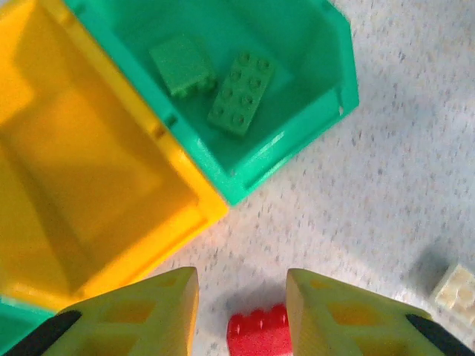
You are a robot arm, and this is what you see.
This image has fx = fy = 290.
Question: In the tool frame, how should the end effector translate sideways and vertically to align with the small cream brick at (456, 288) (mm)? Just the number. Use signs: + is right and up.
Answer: [152, -88]

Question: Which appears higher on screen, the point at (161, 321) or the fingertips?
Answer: The fingertips.

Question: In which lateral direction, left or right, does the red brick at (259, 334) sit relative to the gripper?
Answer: right

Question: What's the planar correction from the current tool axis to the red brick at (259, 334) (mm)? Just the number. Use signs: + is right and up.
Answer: [12, -107]

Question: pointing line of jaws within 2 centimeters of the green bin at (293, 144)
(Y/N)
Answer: N.

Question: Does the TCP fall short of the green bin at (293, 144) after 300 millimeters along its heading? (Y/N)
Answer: N.

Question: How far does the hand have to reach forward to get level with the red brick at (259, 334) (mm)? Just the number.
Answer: 55

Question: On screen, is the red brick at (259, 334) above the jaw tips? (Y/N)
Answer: N.

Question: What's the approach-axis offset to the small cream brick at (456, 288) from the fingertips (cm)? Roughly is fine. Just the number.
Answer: 8

